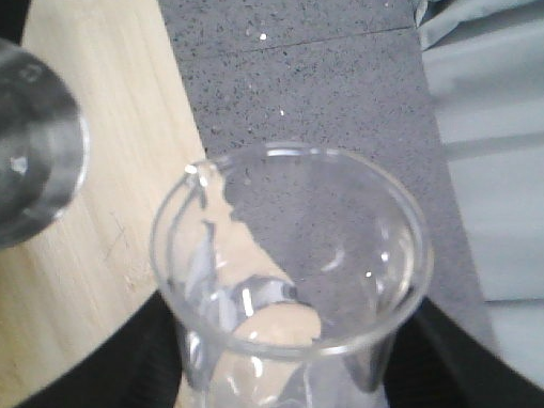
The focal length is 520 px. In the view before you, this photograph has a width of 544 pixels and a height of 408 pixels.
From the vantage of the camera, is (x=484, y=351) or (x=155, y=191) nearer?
(x=484, y=351)

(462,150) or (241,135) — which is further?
(462,150)

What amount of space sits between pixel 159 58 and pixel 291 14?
0.148 m

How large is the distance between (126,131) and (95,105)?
2.1 cm

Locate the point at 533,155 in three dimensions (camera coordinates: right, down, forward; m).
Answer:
(0.272, -0.051, 0.536)

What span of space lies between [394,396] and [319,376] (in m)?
0.023

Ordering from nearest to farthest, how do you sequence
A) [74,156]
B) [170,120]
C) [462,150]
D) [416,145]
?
[74,156] < [170,120] < [416,145] < [462,150]

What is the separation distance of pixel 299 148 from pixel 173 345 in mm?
108

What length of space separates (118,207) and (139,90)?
6.6 centimetres

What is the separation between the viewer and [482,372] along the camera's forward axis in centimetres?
8.0

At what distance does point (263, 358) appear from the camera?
124mm

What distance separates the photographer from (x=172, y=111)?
0.305 metres

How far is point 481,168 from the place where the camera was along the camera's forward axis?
57.3cm

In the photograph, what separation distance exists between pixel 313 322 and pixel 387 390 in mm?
25

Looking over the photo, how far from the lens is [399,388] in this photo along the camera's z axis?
105 millimetres

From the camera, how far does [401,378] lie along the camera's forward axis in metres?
0.103

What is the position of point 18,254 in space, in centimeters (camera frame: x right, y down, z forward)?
(-11.5, 2.3, 24.6)

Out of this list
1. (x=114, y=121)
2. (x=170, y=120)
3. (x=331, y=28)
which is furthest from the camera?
(x=331, y=28)

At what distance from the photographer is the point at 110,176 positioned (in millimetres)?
278

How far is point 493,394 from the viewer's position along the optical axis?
0.242ft

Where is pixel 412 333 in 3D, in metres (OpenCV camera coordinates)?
(0.025, 0.024, 0.096)

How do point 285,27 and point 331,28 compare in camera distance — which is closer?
point 285,27

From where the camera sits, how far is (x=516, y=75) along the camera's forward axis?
1.635 feet
